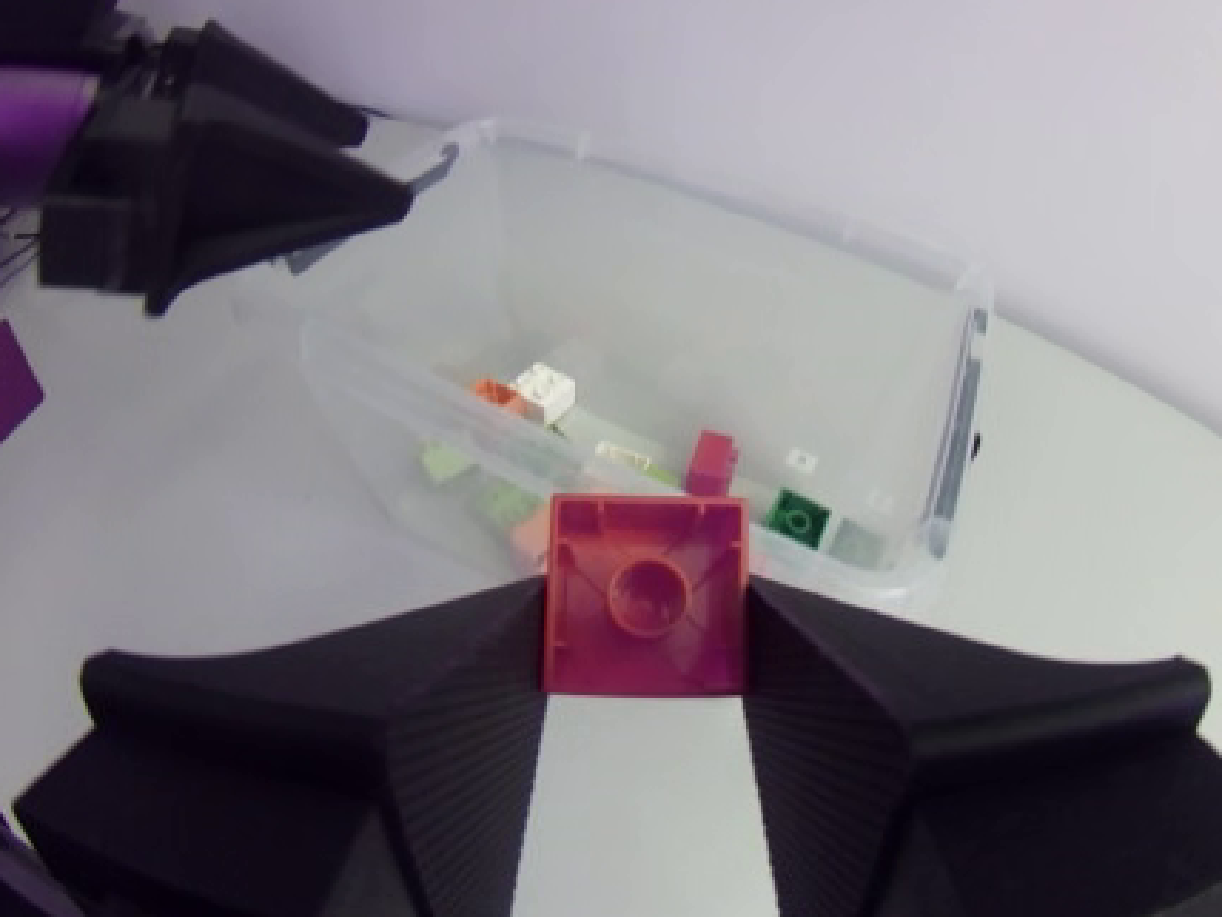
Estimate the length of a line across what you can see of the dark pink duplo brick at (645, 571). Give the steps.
Real size ≈ 3.1 cm
Edge pixels: (645, 496), (645, 696)
Size in the image = 696 - 496 = 200 px
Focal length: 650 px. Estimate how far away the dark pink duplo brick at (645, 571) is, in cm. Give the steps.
Depth = focal length × real size / size in the image = 650 × 3.1 / 200 = 10.1 cm
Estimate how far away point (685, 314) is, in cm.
34.1
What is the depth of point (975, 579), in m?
0.352
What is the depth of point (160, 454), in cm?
36.9
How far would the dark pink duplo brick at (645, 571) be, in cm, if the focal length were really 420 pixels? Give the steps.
Depth = focal length × real size / size in the image = 420 × 3.1 / 200 = 6.5 cm
